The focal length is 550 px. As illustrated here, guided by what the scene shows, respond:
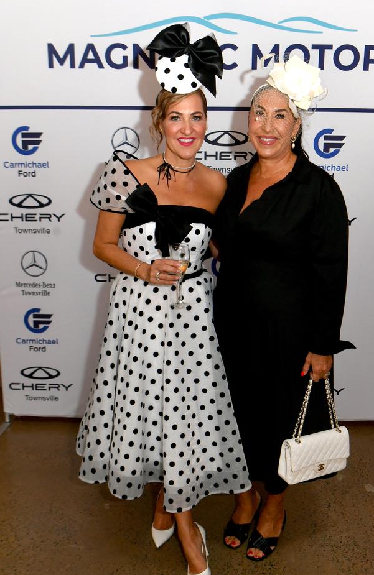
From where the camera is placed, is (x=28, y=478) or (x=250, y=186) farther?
(x=28, y=478)

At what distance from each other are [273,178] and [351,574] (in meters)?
1.68

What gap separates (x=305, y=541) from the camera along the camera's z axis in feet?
8.19

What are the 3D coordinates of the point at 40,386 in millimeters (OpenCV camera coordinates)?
(-933, 631, 3477)

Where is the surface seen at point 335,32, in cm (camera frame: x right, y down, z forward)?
(78, -134, 291)

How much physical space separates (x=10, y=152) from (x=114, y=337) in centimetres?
147

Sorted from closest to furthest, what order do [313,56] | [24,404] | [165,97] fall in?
[165,97] → [313,56] → [24,404]

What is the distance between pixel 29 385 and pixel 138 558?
146 cm

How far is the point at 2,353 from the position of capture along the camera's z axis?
3441 mm

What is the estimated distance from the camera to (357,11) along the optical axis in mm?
2875

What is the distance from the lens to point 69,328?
11.1 feet

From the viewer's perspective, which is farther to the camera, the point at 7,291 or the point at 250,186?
the point at 7,291

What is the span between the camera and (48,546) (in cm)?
244

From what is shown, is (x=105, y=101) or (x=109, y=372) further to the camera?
(x=105, y=101)

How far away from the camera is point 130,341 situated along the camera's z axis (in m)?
2.18

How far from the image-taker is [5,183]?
10.4 feet

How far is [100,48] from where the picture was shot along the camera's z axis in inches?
116

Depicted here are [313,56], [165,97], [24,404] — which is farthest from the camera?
[24,404]

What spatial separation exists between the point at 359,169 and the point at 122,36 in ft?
4.87

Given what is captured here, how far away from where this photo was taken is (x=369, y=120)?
3.02 metres

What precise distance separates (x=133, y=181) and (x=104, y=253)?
0.32m

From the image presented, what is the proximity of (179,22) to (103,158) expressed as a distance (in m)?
0.82

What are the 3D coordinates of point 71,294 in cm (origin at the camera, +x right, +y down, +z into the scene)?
(-70, 4, 334)
